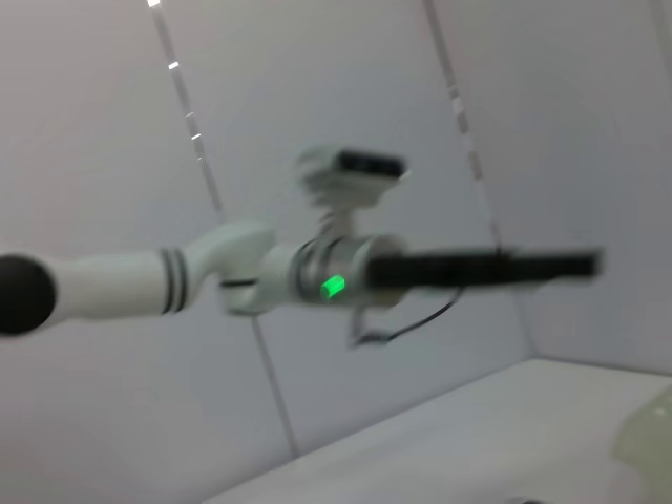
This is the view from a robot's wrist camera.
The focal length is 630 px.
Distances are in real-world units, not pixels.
For the log: distance between point (222,60) and point (596,345)? Answer in a sentence. Answer: The Euclidean distance from point (222,60) to point (596,345) measures 66.1 cm.
Less than 30 cm from the camera: is that where point (365,459) is? Answer: no
What's the distance to point (596,345) from the camera position? Answer in a sentence. Answer: Point (596,345) appears at a camera distance of 87.8 cm.
